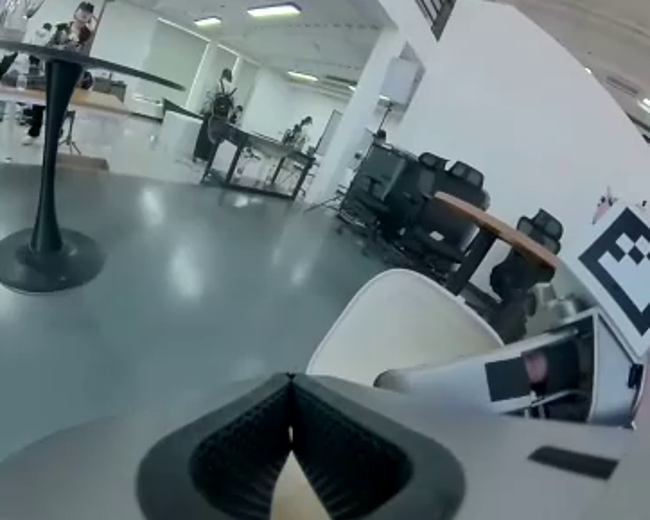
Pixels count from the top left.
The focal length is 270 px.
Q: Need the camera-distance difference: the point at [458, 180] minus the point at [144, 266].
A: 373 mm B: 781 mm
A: B: 781 mm
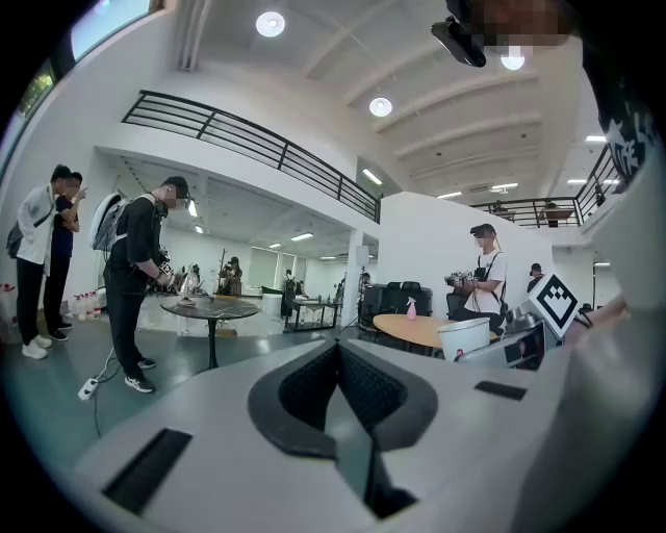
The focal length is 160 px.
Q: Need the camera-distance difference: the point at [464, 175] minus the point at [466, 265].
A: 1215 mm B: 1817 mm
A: A: 1215 mm
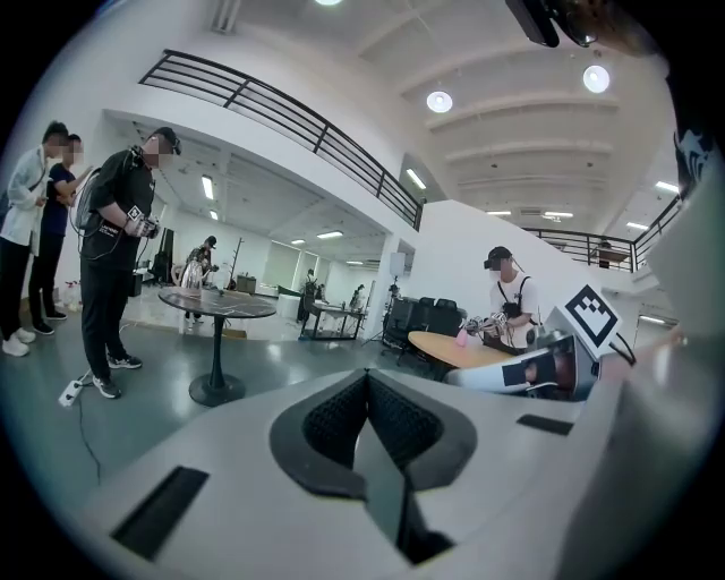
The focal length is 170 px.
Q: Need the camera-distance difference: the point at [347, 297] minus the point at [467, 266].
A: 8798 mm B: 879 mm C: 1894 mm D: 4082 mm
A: C: 1894 mm
